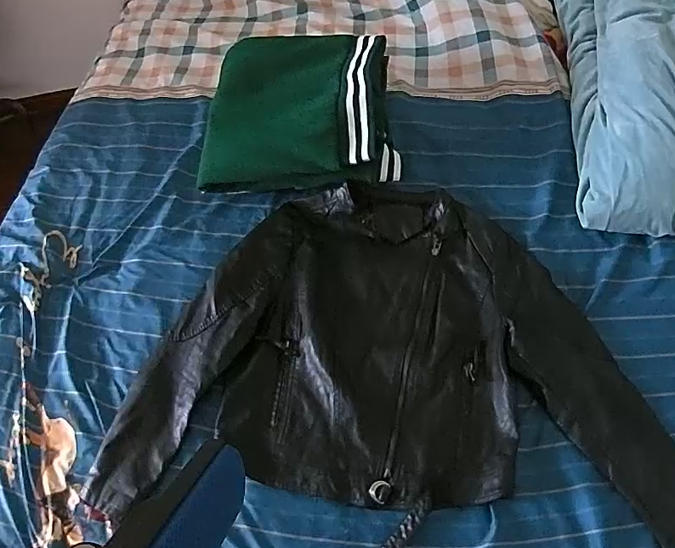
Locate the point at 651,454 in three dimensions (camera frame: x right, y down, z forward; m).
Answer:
(0.370, 0.223, 0.522)

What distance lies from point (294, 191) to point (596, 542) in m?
0.649

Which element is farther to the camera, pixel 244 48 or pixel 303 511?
pixel 244 48

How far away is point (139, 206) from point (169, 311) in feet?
0.700

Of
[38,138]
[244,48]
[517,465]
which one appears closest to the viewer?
[517,465]

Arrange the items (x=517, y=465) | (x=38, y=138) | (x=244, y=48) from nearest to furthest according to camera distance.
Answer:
(x=517, y=465) < (x=244, y=48) < (x=38, y=138)

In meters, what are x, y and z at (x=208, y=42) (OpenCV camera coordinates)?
(-0.305, -0.500, 1.052)

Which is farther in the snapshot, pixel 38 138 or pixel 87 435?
pixel 38 138

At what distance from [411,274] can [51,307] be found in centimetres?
58.0

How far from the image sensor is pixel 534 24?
35.90 inches

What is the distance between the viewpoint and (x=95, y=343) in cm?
72.2

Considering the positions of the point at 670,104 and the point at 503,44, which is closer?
the point at 670,104

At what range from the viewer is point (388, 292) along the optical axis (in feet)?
2.271

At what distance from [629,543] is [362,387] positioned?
0.376 m

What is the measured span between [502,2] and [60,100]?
156.8 centimetres

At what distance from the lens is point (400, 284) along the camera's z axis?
698 millimetres

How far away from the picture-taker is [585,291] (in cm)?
66.6

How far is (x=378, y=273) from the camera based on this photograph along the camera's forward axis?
0.710m

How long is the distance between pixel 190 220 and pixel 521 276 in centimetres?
51.0

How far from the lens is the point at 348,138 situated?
2.374ft

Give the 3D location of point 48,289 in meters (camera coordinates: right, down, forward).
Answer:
(-0.490, 0.022, 0.778)

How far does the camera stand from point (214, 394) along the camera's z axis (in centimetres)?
65.1

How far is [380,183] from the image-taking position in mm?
790
